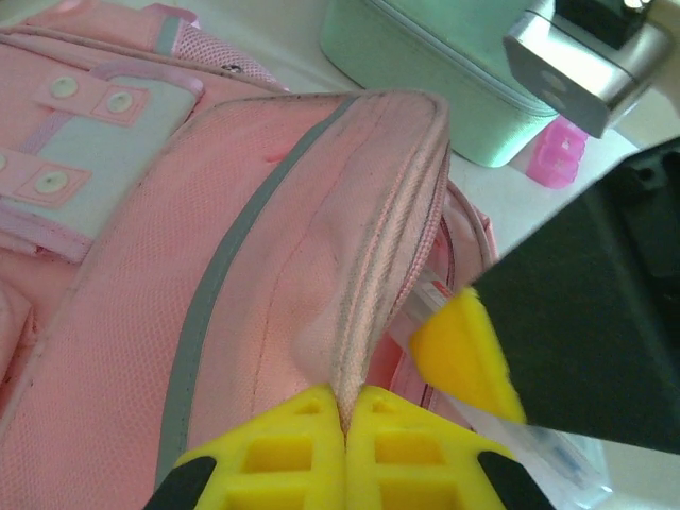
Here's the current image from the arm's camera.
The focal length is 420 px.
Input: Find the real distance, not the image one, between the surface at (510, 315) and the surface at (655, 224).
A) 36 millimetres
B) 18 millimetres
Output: A) 36 millimetres
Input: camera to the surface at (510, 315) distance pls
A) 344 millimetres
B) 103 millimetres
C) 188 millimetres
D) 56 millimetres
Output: B) 103 millimetres
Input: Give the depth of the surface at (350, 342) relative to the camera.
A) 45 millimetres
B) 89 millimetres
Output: B) 89 millimetres
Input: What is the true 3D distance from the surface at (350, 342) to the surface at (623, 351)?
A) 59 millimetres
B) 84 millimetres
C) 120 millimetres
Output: A) 59 millimetres
